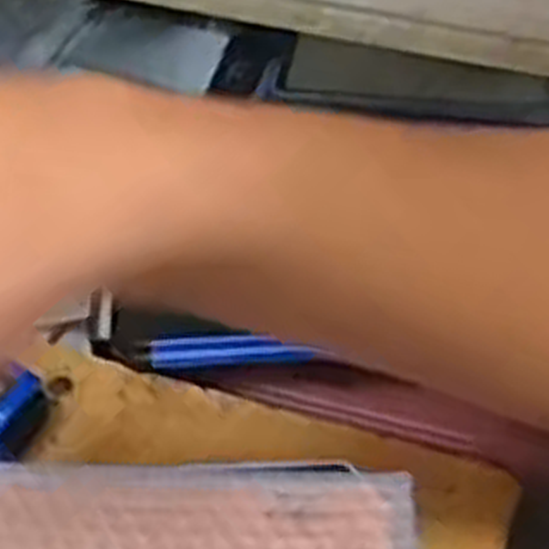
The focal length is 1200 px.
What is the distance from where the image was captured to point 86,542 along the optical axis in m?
0.381

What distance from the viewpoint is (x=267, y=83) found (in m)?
0.708

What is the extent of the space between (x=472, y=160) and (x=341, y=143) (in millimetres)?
42

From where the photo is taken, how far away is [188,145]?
0.224 metres

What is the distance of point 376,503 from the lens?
1.310 ft

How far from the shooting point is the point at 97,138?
21.2cm

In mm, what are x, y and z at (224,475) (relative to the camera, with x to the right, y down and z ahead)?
(-17, 68, 406)

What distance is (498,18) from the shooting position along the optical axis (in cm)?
38.3

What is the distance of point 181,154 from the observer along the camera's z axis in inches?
8.75

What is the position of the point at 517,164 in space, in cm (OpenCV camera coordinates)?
(5.7, -2.6, 28.6)

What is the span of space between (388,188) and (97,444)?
298mm

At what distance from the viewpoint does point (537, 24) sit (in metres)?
0.380

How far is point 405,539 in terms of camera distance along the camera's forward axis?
38.8 centimetres

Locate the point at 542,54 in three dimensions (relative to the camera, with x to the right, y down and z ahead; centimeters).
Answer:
(8.6, -7.1, 38.7)
